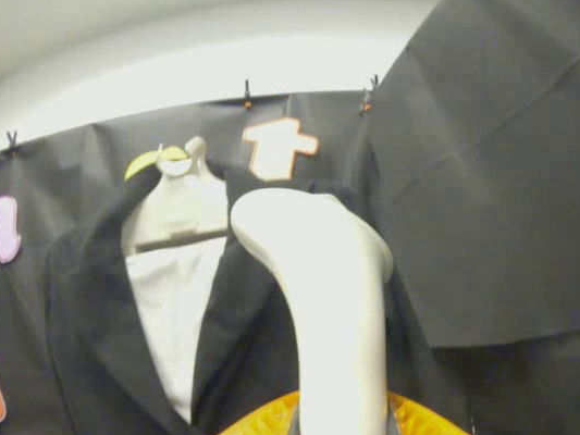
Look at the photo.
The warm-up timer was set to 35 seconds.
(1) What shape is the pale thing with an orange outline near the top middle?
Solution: Roughly like a letter T
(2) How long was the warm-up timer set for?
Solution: 35 seconds
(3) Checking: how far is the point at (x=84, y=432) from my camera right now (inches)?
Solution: ~10.4 inches
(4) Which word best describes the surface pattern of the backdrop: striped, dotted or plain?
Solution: Plain
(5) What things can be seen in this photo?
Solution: A black jacket on a white hanger, a curved cream plastic object, black cloth, small clips and some pale cutout shapes are in view.
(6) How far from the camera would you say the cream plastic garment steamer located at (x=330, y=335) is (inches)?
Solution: ~4.5 inches
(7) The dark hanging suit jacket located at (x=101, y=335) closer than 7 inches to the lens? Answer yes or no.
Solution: No
